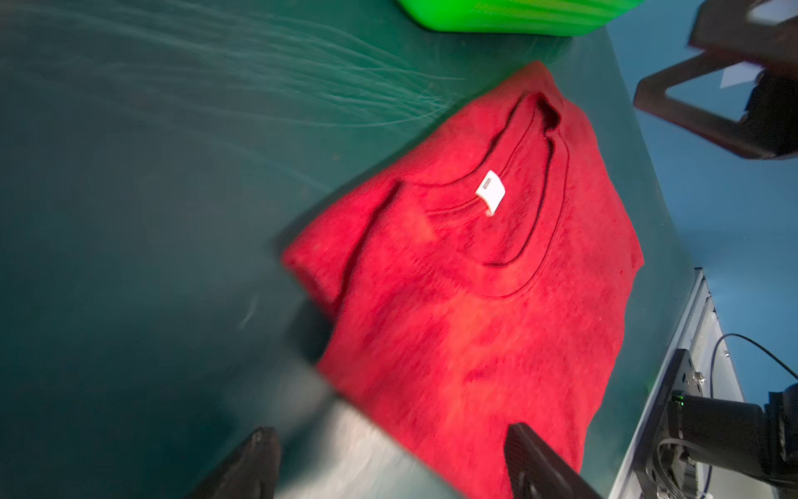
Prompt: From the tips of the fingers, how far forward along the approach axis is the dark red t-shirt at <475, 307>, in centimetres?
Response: roughly 7.0cm

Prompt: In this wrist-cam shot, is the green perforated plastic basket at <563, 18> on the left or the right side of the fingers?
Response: right

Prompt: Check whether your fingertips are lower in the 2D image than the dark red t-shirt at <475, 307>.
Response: yes

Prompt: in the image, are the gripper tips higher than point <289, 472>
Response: yes

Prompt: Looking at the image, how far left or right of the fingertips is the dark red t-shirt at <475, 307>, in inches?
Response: 1.8in to the right

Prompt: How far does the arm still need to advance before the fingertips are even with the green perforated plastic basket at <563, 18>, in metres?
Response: roughly 0.227m

